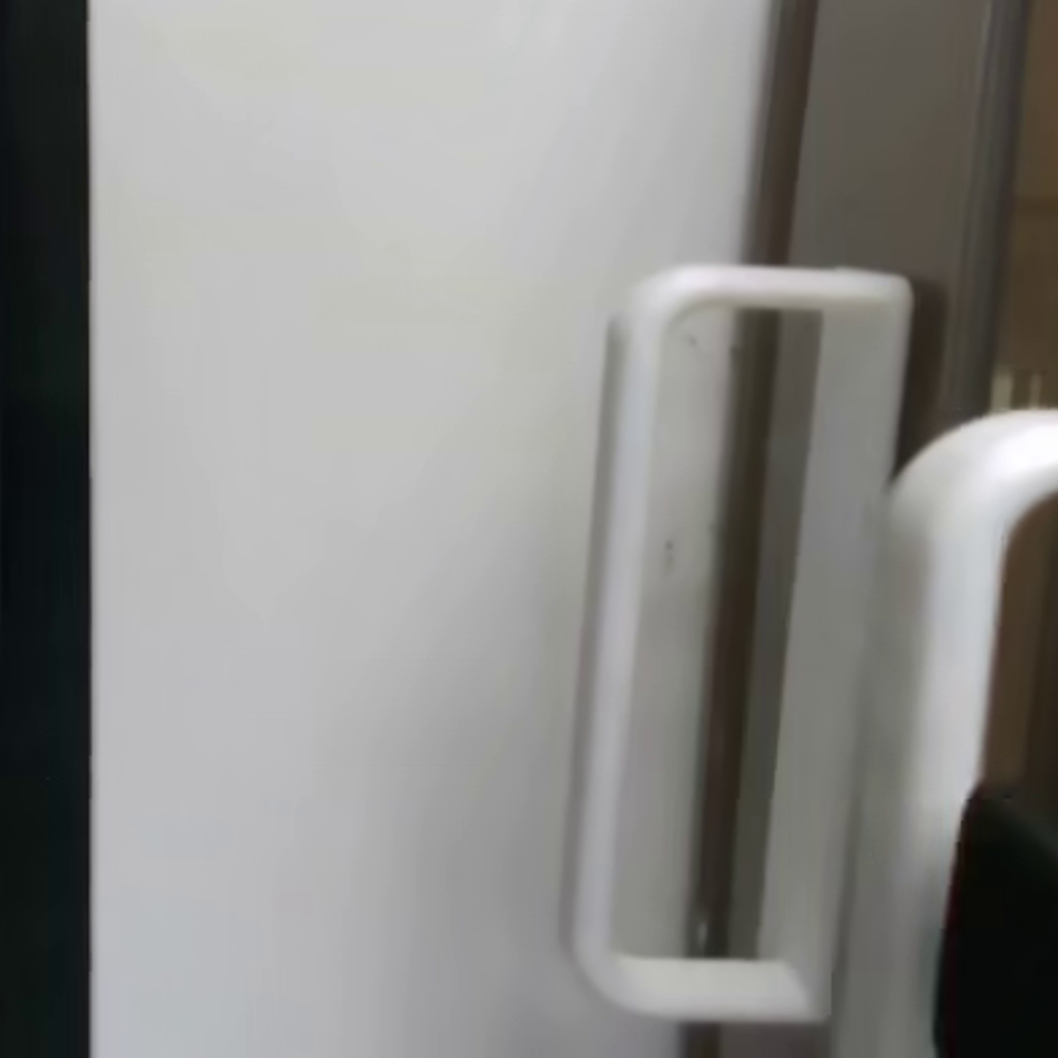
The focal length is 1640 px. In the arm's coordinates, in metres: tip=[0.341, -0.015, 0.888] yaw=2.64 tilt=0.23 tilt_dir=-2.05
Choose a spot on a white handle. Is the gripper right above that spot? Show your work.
White handle: pixel (867, 309)
Going straight down, the gripper lands at: (306, 439)
Error right in the picture ≈ 0.067 m
Error up in the picture ≈ 0.029 m
Picture right, in the arm's axes = (cos(yaw), sin(yaw)) = (cos(2.64), sin(2.64)) = (-0.877, 0.481)
Picture up, in the arm's axes = (-sin(yaw), cos(yaw)) = (-0.481, -0.877)
Move = error right · picture right + error up · picture up = 0.067 · (-0.877, 0.481) + 0.029 · (-0.481, -0.877) = (-0.073, 0.007) m
Goal = tip + move = (0.341, -0.015) + (-0.073, 0.007) = (0.268, -0.008) m
Length of the move = √((-0.073)² + 0.007²) = 0.073 m
Lined up (within 0.02 m)? 0.073 ≥ 0.02, so no
